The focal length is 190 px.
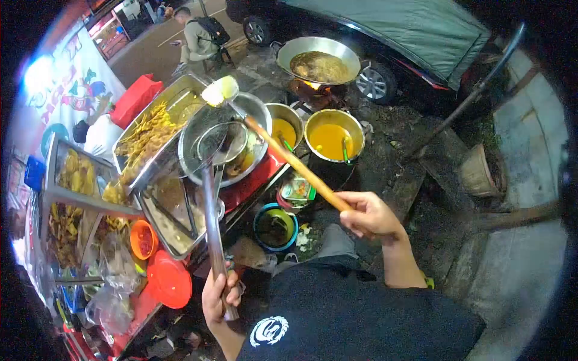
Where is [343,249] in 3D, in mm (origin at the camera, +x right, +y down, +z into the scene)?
(190, 232, 632)

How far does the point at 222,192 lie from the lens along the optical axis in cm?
60.7

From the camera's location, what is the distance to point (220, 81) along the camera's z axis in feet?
1.622

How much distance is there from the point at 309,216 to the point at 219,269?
1.231 metres

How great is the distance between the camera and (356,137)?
104.3 cm

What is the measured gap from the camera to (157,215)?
54.2 centimetres

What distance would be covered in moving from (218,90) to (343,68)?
0.944m

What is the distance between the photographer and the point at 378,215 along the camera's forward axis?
30.0cm

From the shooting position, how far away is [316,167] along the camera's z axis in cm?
139.8

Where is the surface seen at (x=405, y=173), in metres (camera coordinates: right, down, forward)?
(1.112, -0.128, 1.556)

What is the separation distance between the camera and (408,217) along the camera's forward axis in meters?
1.403

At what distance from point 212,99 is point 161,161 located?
0.369 m

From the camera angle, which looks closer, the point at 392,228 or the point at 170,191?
the point at 392,228

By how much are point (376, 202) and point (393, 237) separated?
0.266ft

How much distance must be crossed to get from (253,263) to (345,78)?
1.295m

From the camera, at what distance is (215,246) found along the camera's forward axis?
34.0 cm

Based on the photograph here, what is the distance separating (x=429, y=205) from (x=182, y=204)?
186.4cm

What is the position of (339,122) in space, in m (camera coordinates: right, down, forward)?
(0.291, -0.386, 1.057)

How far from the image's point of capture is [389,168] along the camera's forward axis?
164.1 centimetres
